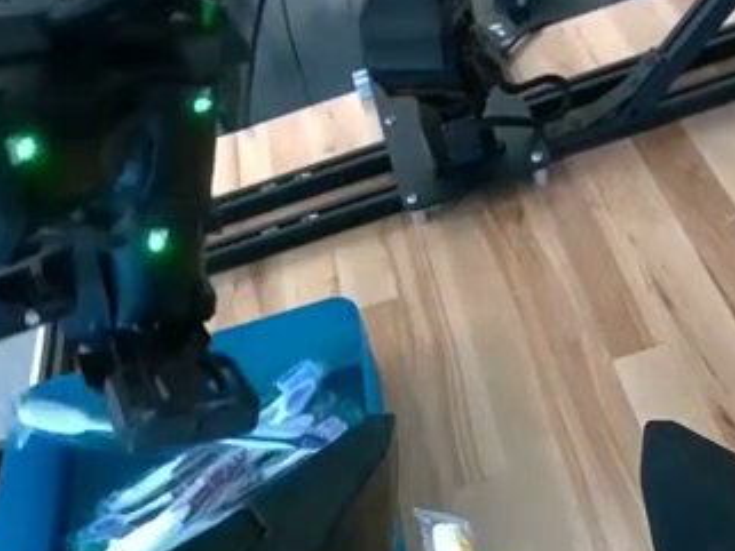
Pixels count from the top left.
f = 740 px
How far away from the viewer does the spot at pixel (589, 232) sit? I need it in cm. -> About 56.5cm from the camera.
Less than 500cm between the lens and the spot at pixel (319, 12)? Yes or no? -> Yes
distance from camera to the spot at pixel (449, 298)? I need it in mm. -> I'd estimate 568mm.
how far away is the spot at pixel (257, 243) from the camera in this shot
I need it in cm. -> Roughly 65.1cm.
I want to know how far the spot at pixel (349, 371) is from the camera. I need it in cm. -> Estimated at 53.5cm.
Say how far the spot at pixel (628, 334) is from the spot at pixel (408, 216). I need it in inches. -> About 8.7in, straight-line.
